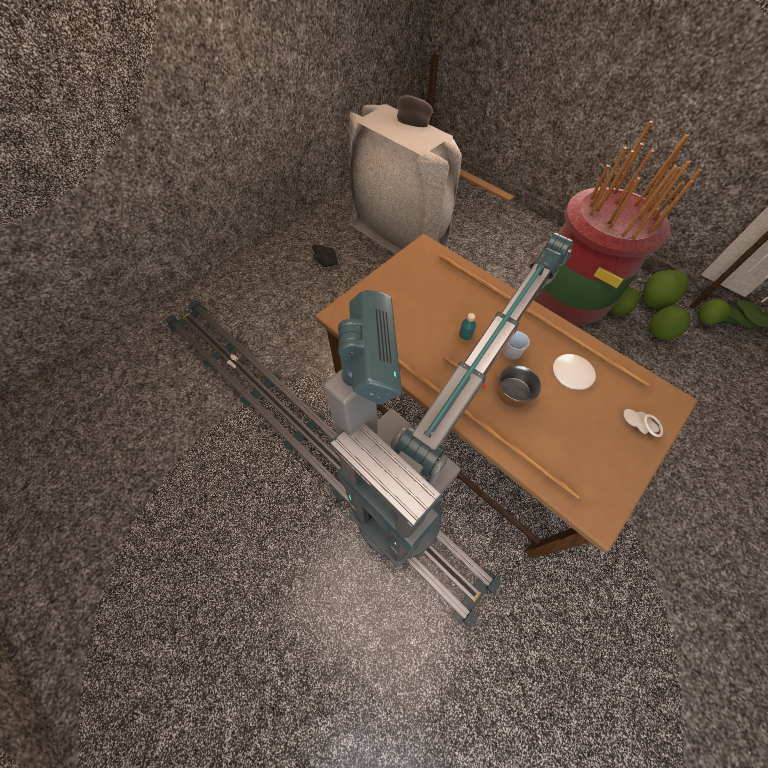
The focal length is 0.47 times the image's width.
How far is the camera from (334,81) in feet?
9.639

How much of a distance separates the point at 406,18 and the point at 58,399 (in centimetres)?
388.8

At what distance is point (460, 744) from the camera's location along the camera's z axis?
66.99 inches

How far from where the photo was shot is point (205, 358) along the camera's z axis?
8.750ft

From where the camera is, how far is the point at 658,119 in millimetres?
2585

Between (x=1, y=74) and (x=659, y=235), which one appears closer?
(x=1, y=74)

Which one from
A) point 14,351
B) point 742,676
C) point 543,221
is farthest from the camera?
point 543,221

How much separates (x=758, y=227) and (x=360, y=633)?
11.243 ft

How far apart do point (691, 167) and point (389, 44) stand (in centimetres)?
247.8

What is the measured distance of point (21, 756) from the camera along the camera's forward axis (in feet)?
5.079

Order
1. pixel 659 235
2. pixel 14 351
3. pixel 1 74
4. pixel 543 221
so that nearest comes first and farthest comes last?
pixel 1 74, pixel 659 235, pixel 14 351, pixel 543 221

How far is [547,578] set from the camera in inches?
79.92

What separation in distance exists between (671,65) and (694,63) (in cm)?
12.2

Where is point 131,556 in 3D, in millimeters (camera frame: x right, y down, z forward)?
(-1375, 939, 2075)

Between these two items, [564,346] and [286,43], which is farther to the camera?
[286,43]

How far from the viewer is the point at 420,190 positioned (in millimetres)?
2598

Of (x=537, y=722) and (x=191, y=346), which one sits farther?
(x=191, y=346)

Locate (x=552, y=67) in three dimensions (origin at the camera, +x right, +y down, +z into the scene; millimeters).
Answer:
(1243, -2335, 2812)

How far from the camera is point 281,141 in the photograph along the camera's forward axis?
291.4cm

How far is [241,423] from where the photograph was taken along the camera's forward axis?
8.090ft

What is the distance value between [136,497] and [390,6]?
3.904 metres

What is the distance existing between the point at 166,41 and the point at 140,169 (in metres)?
0.681

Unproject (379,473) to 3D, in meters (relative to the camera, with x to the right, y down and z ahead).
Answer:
(-0.012, 0.238, 1.012)
